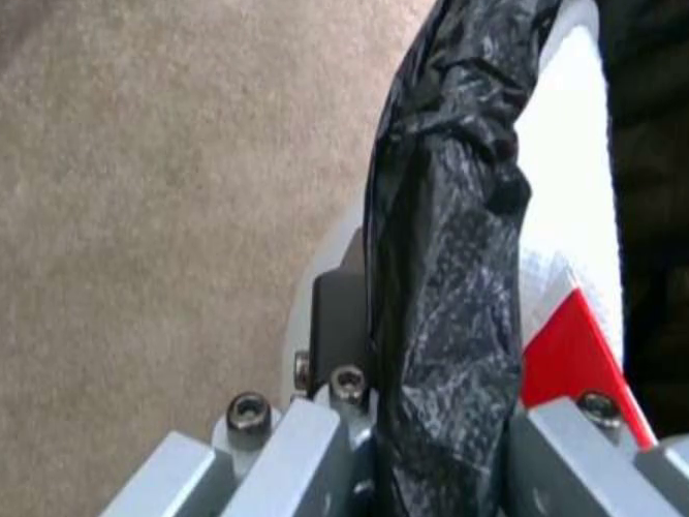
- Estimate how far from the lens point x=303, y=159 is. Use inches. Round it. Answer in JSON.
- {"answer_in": 21}
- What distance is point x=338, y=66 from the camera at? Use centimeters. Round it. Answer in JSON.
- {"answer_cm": 60}
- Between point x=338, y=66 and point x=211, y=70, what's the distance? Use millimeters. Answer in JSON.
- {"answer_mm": 153}
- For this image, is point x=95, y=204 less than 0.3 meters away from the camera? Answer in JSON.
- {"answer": false}
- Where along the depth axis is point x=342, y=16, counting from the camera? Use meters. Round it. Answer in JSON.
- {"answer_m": 0.62}
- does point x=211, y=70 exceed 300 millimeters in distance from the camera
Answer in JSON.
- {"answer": true}
